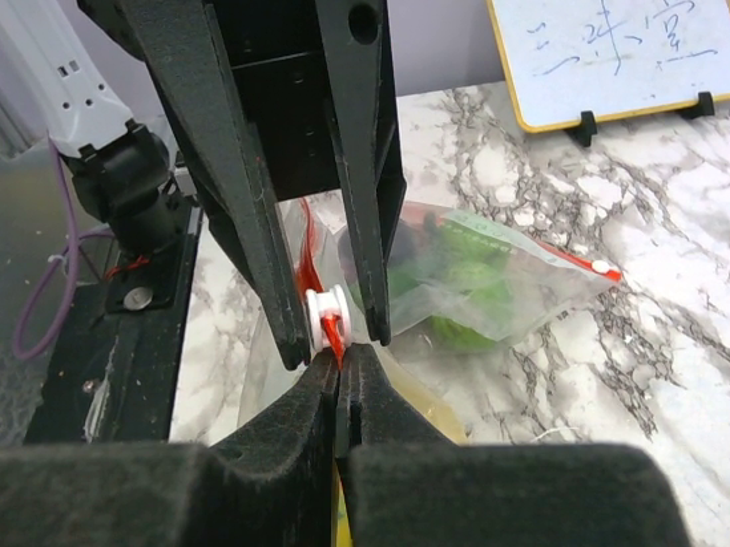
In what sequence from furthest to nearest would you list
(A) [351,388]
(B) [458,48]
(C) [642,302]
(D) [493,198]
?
(B) [458,48]
(D) [493,198]
(C) [642,302]
(A) [351,388]

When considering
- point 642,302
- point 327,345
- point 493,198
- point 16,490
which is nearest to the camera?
point 16,490

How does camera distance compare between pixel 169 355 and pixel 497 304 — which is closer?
pixel 497 304

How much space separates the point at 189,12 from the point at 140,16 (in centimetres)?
1.1

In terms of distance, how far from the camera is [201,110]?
5.07 inches

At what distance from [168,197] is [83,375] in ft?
0.779

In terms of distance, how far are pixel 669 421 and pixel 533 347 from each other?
0.379 feet

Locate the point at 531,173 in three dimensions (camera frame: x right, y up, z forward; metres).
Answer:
(0.194, 0.117, 0.610)

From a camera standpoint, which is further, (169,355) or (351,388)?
(169,355)

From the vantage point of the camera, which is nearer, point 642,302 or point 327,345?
point 327,345

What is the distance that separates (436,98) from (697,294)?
0.430 meters

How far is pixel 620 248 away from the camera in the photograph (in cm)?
51.6

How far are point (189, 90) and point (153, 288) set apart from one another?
0.453 metres

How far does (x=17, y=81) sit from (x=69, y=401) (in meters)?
0.272

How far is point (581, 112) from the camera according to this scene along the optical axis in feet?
2.033

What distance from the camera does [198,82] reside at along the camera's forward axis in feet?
0.422

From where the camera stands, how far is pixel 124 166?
48.7 centimetres

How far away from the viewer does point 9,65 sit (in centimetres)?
41.3

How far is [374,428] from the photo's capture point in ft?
0.275

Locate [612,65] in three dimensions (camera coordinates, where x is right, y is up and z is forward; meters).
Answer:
(0.301, 0.253, 0.634)

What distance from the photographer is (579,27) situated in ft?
2.112

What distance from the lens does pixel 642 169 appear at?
0.593 meters

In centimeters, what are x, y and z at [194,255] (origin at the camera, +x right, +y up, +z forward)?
(-18.8, 2.0, 58.0)
